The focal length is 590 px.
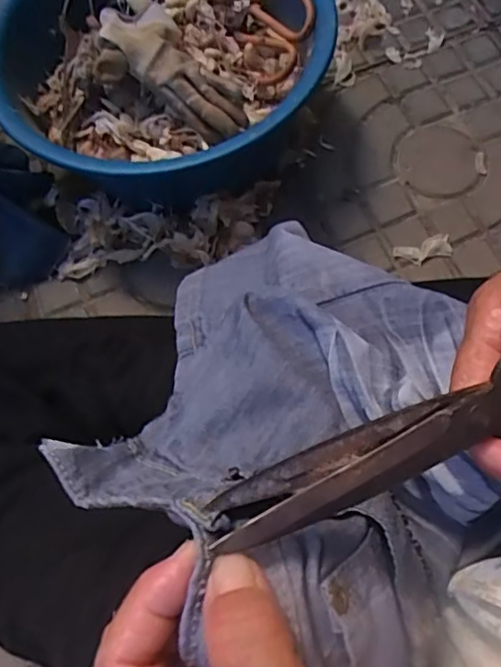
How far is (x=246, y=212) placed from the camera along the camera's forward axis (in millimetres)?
607

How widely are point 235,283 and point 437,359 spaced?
152 millimetres

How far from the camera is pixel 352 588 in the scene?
0.20 m

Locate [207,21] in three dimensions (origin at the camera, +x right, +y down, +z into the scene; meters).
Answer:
(-0.047, -0.339, 0.635)

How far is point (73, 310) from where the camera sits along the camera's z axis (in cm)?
62.0

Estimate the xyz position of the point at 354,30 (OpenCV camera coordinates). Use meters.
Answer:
(0.123, -0.358, 0.681)

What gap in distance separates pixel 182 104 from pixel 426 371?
1.224ft

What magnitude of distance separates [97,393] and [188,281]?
9.9 centimetres

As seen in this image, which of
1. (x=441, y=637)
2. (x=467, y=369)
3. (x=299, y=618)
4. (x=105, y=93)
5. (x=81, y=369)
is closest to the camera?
(x=299, y=618)

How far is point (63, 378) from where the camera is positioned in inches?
16.76

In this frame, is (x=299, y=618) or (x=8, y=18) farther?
(x=8, y=18)

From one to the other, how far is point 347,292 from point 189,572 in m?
0.19

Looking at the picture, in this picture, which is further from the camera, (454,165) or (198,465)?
(454,165)

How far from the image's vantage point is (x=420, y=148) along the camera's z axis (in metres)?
0.63

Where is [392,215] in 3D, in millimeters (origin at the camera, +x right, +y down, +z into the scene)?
(150, -125, 613)

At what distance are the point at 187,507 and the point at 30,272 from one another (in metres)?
0.50

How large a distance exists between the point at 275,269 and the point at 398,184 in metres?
0.32

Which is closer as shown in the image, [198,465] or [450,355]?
[198,465]

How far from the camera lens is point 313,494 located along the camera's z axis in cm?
18.7

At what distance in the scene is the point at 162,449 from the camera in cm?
25.7

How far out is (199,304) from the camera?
0.40m

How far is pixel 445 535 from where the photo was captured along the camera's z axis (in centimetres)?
27.8

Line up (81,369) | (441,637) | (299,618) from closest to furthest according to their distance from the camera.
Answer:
(299,618)
(441,637)
(81,369)
